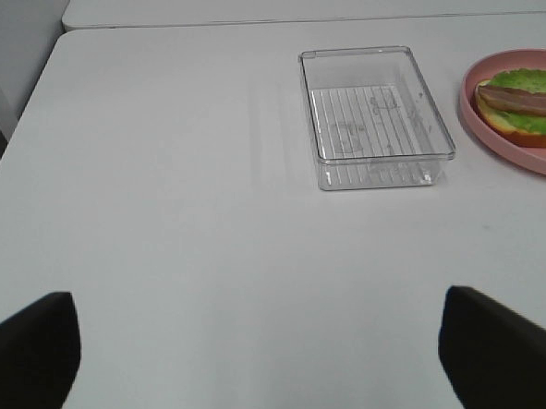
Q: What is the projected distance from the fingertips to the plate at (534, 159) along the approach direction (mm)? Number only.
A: 338
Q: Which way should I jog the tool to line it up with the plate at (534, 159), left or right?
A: right
